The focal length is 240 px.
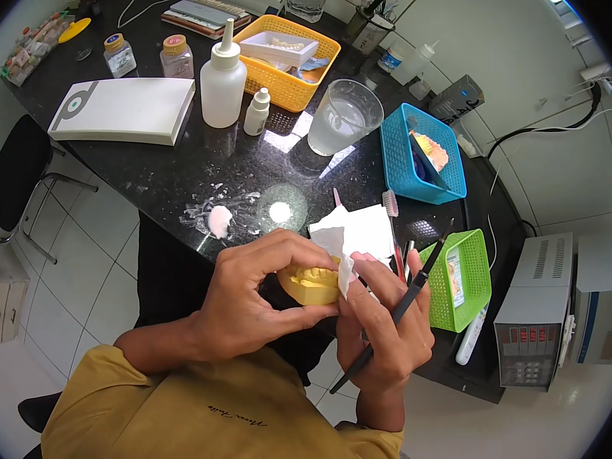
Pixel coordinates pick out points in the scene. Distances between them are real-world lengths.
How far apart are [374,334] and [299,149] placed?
235 millimetres

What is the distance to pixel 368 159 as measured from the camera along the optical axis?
0.327m

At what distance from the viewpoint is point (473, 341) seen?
0.376 m

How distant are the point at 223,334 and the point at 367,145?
1.014 feet

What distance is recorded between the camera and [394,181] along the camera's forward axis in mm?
309

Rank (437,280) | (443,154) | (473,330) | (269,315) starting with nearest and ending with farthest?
(269,315), (437,280), (443,154), (473,330)

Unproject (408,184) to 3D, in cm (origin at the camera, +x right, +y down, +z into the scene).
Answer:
(13.8, -6.1, 29.2)

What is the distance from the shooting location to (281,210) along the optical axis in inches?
27.45

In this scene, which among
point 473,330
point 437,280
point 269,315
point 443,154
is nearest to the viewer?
point 269,315

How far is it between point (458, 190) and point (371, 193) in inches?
6.39

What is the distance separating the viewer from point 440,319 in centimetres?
29.2

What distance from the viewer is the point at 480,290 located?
13.09 inches

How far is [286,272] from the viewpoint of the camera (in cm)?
18.4

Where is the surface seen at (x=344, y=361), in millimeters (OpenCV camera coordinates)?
(33, 106, 168)

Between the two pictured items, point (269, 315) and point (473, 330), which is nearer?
point (269, 315)

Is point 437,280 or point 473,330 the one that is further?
point 473,330

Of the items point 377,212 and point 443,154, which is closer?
point 377,212

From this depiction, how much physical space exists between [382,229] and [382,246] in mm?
22

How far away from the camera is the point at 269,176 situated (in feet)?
0.889

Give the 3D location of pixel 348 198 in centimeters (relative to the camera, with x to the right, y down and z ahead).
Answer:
(5.5, -4.1, 30.2)

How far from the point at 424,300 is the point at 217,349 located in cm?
17.6

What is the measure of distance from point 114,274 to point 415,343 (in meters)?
1.087

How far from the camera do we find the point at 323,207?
289mm
